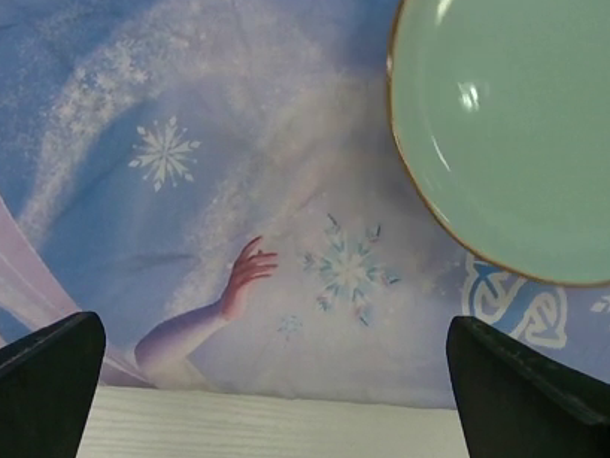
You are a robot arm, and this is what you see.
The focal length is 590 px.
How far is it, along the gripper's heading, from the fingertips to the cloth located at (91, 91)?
8.3 inches

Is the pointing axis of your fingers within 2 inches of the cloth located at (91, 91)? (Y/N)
N

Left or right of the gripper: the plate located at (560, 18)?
right

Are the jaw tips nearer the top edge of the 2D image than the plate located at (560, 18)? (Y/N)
N

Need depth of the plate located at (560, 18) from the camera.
10.8 inches

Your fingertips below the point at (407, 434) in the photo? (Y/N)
N

